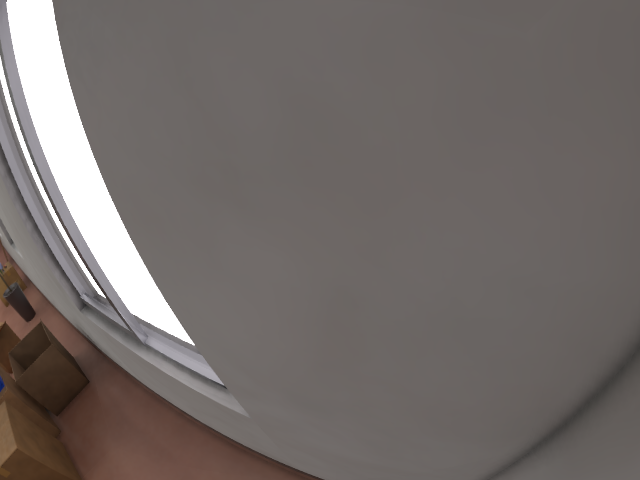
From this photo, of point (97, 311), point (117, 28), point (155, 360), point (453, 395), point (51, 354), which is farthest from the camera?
point (51, 354)

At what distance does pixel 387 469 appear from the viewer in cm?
57.9

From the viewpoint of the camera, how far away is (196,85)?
7.49 inches

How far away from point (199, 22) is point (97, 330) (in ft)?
5.075

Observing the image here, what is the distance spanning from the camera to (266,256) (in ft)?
0.878

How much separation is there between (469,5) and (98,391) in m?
2.521

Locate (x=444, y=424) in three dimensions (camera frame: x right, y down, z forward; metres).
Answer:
(0.167, 0.248, 0.335)

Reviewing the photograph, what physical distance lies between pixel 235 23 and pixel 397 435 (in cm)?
54.7

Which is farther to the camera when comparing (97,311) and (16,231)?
(16,231)

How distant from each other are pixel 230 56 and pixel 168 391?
4.599ft

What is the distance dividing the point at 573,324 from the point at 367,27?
25.1 cm

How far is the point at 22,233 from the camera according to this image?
1.026 metres

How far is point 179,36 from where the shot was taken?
0.556 feet

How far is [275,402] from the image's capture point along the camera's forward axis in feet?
1.709

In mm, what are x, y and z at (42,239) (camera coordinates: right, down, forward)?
(-1222, -2, 955)

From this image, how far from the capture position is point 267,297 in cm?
30.6

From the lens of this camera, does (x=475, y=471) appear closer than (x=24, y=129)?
Yes

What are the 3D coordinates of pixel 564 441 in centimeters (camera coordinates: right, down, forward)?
(29.7, 24.5, 22.8)

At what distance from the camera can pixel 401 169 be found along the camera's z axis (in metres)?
0.172

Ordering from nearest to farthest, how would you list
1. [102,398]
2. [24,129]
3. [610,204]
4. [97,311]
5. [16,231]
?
[610,204], [24,129], [97,311], [16,231], [102,398]

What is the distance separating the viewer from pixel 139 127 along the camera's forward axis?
0.784 feet

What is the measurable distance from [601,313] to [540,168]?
13.6cm
